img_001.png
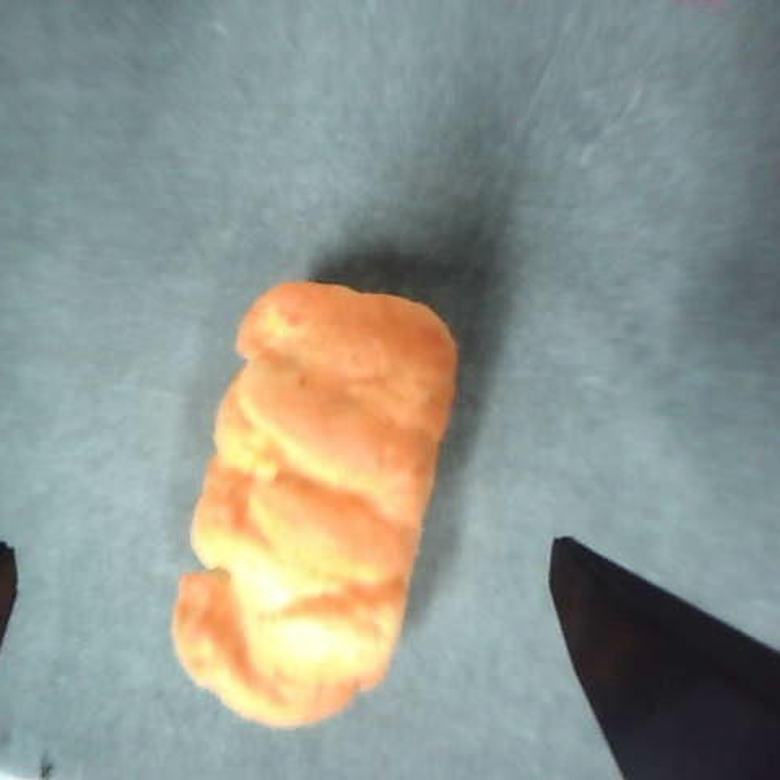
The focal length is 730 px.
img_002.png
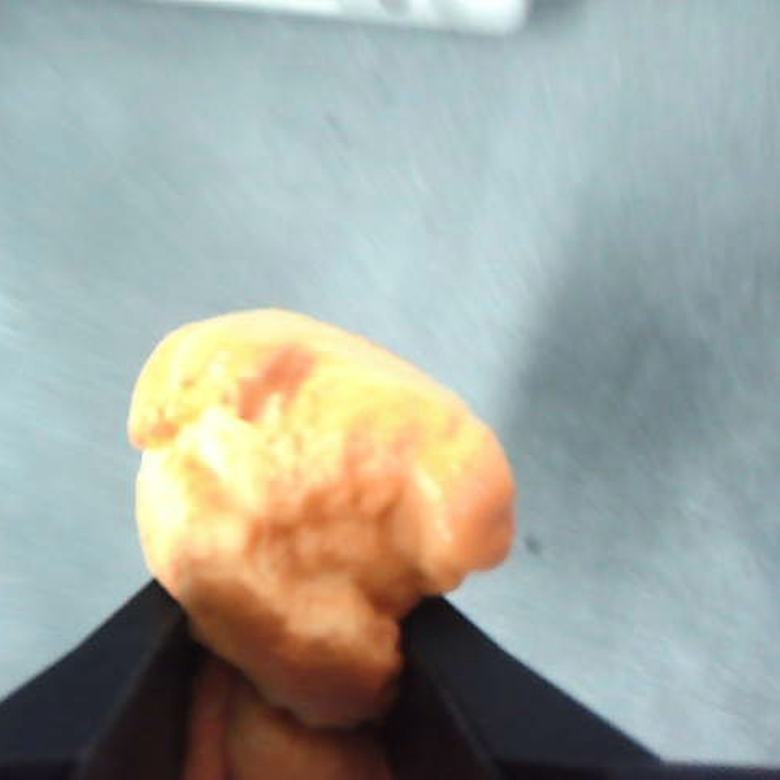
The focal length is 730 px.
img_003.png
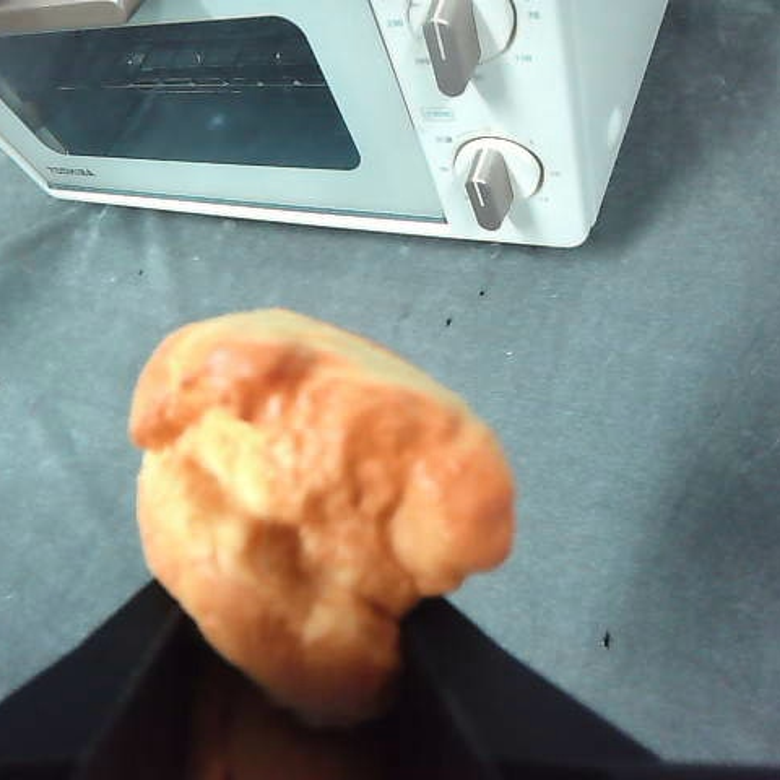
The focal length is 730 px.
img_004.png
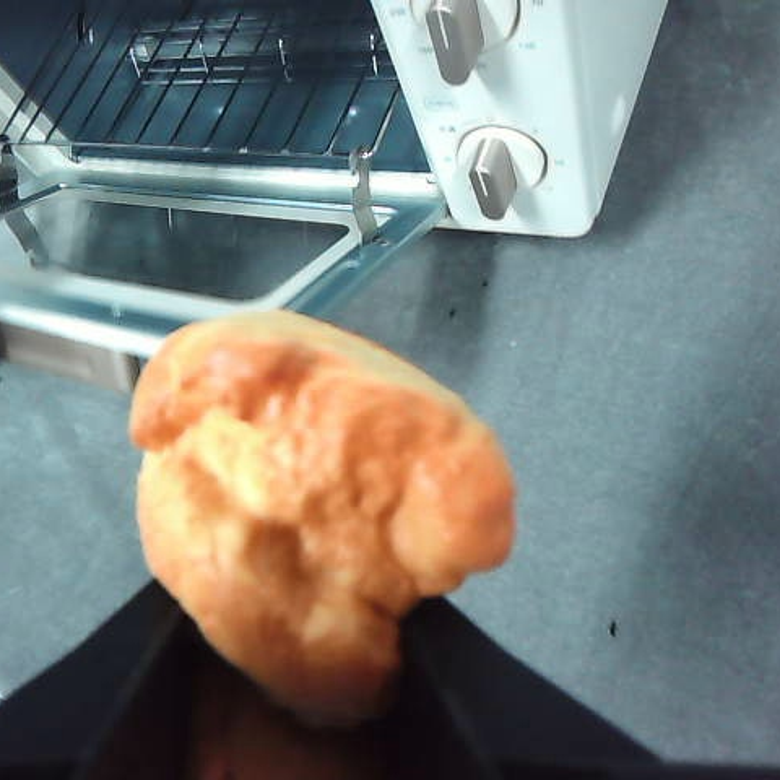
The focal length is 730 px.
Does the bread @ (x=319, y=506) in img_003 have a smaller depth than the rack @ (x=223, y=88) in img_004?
yes
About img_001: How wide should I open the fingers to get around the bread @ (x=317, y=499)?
53 mm
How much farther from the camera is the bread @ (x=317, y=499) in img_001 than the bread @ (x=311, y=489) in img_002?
74 mm
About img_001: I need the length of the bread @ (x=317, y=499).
99 mm
